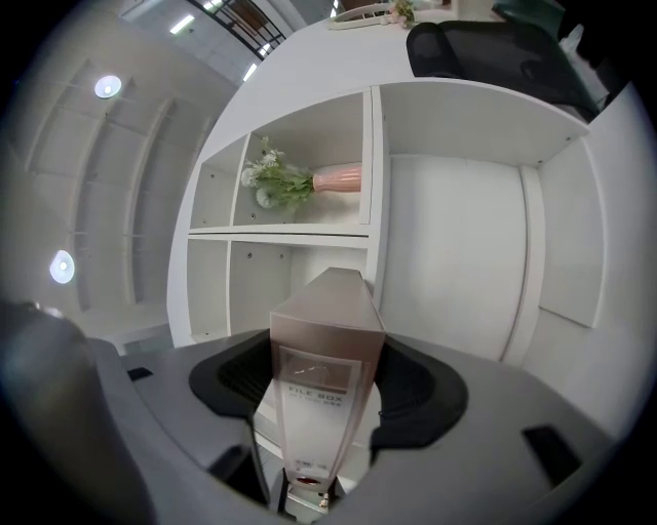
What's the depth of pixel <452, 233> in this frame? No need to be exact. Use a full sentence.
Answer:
As far as I can tell, pixel <452, 233> is 0.35 m from the camera.
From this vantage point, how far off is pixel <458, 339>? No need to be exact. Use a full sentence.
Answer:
Seen from the camera, pixel <458, 339> lies at a depth of 0.33 m.
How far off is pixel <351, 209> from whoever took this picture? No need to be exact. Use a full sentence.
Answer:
Pixel <351, 209> is at a depth of 0.45 m.
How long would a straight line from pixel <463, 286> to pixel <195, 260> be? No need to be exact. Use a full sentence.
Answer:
As the crow flies, pixel <463, 286> to pixel <195, 260> is 0.89 m.
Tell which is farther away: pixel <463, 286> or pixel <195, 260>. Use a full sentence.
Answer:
Seen from the camera, of pixel <463, 286> and pixel <195, 260> the further one is pixel <195, 260>.
